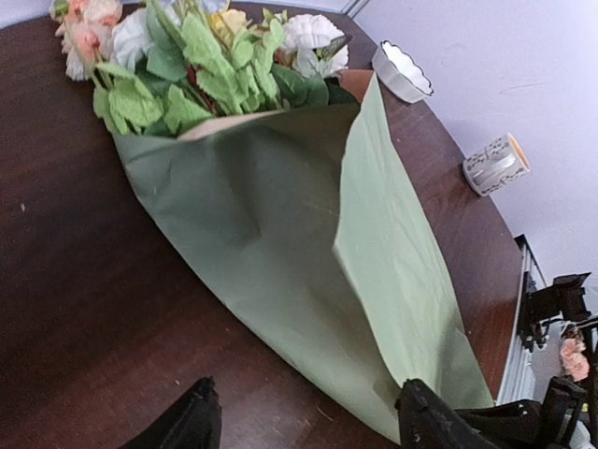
<question>Depth check: is the surface at column 224, row 69 in front of the surface at column 431, row 75 from the camera's point of view? Yes or no?</question>
<answer>Yes</answer>
<question>If you measured straight from the surface at column 224, row 69 to the surface at column 453, row 195 with a ruler, what would you get?</question>
<answer>43.3 centimetres</answer>
<question>When you look at this photo, can you tell me which of the two, the surface at column 105, row 284 or the surface at column 401, row 152, is positioned farther away from the camera that took it?</question>
<answer>The surface at column 401, row 152</answer>
<question>If you measured from the camera, would the surface at column 453, row 195 or the surface at column 269, row 258 be closer?</question>
<answer>The surface at column 269, row 258</answer>
